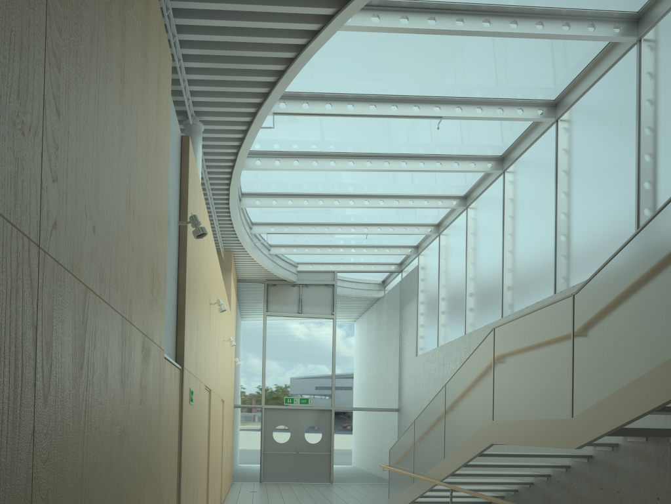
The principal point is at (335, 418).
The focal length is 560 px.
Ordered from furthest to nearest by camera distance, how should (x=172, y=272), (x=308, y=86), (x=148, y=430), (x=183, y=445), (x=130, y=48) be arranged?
(x=308, y=86), (x=183, y=445), (x=172, y=272), (x=148, y=430), (x=130, y=48)

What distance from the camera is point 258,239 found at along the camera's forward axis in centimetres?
1310

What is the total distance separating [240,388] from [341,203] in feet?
21.1

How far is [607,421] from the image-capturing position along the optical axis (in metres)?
3.99

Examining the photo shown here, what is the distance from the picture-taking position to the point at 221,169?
8.32 metres

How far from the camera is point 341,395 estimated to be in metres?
16.0

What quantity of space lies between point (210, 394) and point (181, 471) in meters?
3.05

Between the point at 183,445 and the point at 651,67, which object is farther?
the point at 651,67

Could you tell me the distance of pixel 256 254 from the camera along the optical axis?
42.3ft

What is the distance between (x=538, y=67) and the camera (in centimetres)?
695

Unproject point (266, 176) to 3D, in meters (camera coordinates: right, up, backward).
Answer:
(-1.22, 4.27, -9.80)

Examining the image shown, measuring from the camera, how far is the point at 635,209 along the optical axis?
615cm

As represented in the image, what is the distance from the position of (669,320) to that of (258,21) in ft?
14.7

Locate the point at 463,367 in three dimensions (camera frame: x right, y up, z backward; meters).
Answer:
(1.58, 0.63, -6.86)

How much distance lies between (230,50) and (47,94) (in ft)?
15.4

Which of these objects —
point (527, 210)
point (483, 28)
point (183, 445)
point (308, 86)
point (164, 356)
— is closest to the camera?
point (164, 356)

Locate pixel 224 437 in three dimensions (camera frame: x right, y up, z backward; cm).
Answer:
(-223, -37, -1120)

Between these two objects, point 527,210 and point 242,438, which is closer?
point 527,210

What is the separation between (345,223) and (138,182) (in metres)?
10.1

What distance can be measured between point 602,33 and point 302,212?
6.68 m

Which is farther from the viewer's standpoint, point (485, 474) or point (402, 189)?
point (402, 189)

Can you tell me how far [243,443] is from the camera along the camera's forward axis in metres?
15.6

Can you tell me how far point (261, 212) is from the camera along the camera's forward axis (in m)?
11.6
